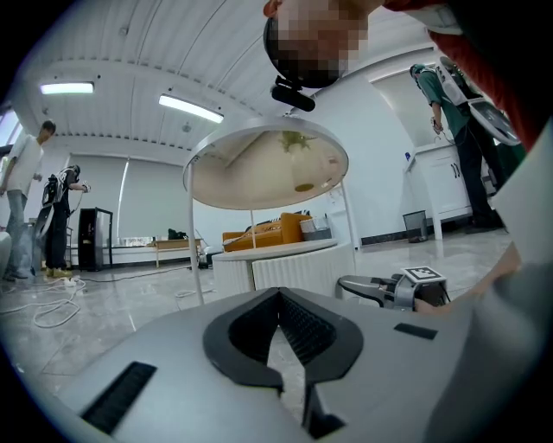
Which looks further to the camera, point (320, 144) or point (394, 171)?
point (394, 171)

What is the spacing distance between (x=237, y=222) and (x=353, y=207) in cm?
272.5

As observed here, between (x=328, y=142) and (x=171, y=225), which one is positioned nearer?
(x=328, y=142)

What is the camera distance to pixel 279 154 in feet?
0.945

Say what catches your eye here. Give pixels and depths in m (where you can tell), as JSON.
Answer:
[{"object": "tall round side table", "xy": [268, 169], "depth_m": 0.343}, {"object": "coffee table", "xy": [277, 252]}]

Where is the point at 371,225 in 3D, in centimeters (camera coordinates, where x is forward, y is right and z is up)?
(142.7, 116.8, -4.2)

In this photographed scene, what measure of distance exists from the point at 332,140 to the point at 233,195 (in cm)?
36.1

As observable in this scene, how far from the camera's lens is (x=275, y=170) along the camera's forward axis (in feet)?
1.161

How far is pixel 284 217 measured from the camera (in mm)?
1529

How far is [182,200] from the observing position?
9.520 ft

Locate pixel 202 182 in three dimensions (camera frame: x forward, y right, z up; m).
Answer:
(0.343, -0.219, 0.117)

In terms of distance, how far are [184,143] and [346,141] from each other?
3.621m

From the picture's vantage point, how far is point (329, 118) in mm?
1717

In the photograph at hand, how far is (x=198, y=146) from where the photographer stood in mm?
236

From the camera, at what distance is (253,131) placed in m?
0.206

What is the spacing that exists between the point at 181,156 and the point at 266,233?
3.265 metres

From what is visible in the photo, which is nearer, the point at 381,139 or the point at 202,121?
the point at 381,139

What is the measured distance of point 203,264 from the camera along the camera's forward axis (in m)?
1.320
